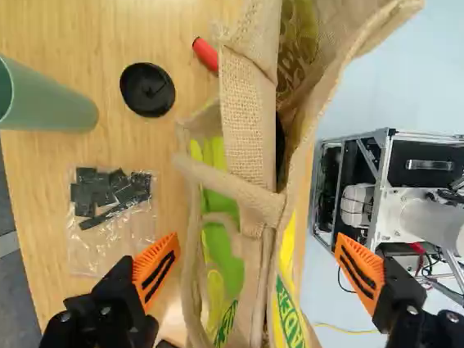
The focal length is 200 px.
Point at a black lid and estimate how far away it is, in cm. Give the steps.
Position in the image: (147, 89)
Edges: (120, 90), (174, 90)
Size in the image = 174 − 120 = 54 px
Actual size ≈ 9.0 cm
Distance from the camera = focal length × actual size ÷ size in the image = 200 × 9.0 ÷ 54 = 33.3 cm
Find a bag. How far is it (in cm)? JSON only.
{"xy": [249, 149], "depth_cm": 11.7}
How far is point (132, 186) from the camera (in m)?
0.379
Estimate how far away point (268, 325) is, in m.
0.133
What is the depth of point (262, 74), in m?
0.120
